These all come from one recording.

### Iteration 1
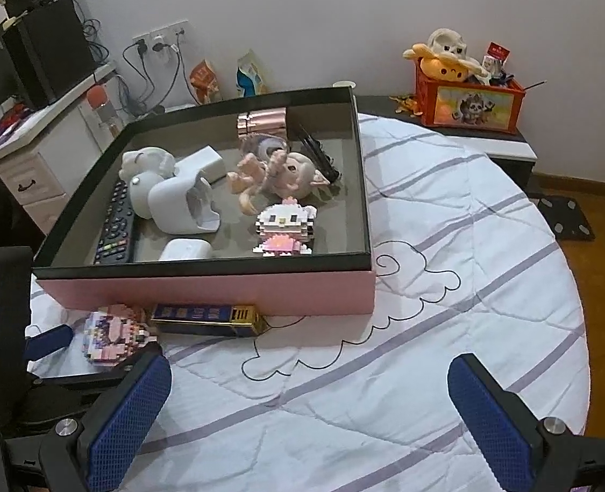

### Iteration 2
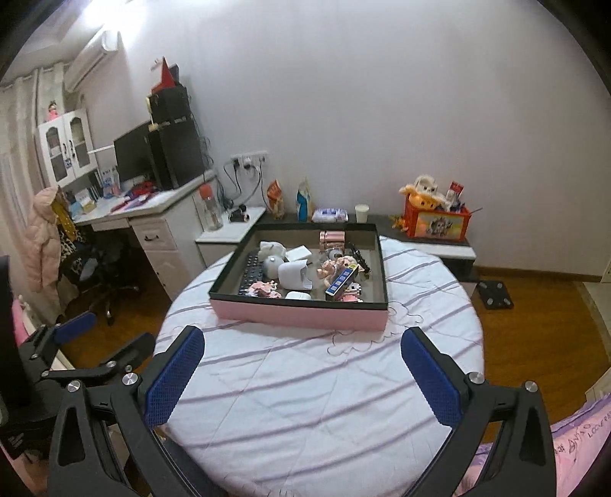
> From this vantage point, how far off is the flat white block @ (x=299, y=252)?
47.9 cm
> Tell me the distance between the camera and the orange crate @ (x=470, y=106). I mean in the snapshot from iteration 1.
84.5 cm
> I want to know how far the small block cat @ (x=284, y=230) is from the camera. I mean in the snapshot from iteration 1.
24.0 cm
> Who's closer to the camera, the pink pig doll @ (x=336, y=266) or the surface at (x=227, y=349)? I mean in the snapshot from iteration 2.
the surface at (x=227, y=349)
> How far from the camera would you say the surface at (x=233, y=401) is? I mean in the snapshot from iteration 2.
26.5 cm
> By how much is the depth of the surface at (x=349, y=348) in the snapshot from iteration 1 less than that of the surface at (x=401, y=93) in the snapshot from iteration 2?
67.7 cm
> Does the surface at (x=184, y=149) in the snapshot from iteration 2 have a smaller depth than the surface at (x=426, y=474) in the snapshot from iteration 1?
no
